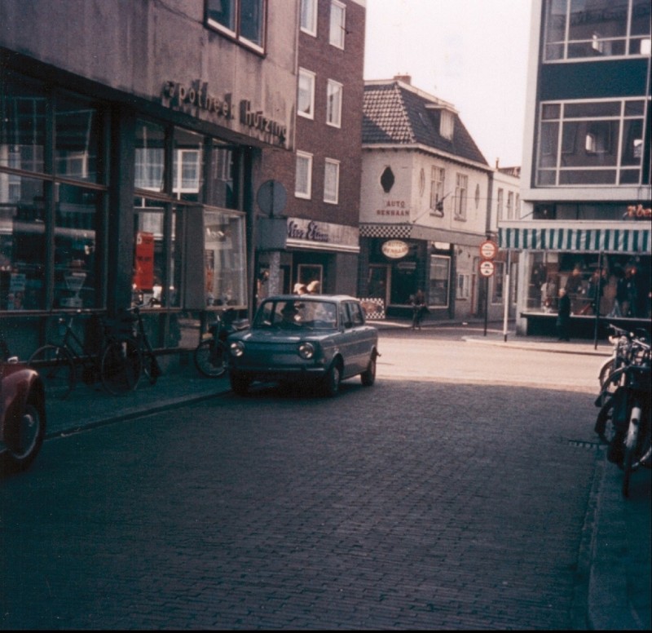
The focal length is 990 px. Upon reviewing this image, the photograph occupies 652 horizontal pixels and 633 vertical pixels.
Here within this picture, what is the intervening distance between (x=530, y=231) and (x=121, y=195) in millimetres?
19374

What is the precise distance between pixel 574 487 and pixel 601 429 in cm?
176

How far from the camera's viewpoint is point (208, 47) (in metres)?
16.8

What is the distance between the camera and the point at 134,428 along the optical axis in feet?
37.2

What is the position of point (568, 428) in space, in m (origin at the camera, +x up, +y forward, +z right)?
(-1.41, 12.38, 3.05)

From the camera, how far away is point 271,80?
19.3 meters

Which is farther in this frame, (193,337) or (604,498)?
(193,337)

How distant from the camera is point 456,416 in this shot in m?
13.1

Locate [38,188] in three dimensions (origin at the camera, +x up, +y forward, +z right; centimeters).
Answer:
(179, 1377, -401)

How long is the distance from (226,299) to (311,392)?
5.03 metres

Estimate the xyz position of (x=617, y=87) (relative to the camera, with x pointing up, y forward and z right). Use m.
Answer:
(7.41, 31.94, 9.45)

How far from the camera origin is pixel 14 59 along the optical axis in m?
12.3

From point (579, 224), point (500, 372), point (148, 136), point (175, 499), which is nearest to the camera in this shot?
point (175, 499)

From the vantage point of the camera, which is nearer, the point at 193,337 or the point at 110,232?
the point at 110,232

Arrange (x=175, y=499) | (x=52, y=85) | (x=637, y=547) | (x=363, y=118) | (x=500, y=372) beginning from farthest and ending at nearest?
(x=363, y=118) > (x=500, y=372) > (x=52, y=85) > (x=175, y=499) > (x=637, y=547)

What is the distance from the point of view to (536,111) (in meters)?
33.3

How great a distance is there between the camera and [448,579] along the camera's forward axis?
5797 millimetres

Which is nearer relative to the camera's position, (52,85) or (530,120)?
(52,85)

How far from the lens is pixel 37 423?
896 cm

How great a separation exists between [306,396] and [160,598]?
976 cm

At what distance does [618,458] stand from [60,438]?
5723 mm

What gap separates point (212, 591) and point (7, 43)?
8.35 meters

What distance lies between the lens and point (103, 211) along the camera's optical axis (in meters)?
15.4
